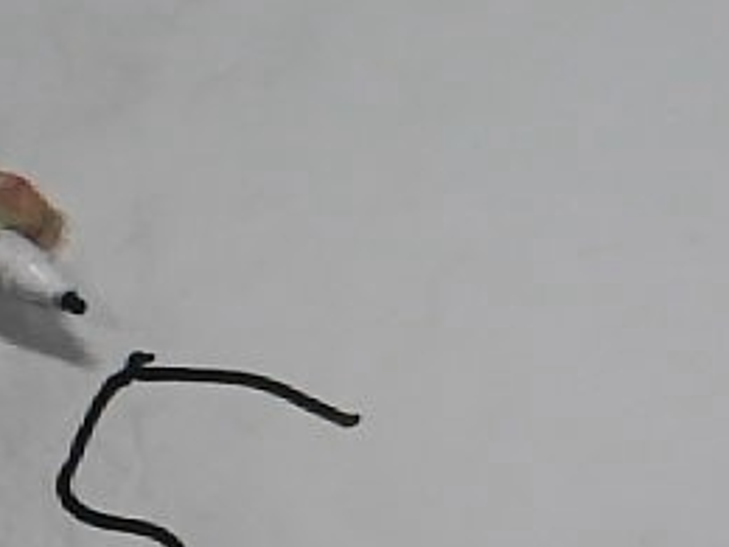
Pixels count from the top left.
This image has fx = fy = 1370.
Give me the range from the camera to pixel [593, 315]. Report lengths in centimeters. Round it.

Estimated at 34 centimeters.

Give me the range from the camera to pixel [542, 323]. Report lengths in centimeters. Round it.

Estimated at 35 centimeters.

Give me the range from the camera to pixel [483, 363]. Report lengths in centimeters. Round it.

Estimated at 35 centimeters.

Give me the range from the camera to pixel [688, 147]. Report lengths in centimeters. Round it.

Estimated at 36 centimeters.

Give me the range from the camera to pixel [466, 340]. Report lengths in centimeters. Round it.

Estimated at 35 centimeters.

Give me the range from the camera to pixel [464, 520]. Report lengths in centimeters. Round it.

Estimated at 33 centimeters.

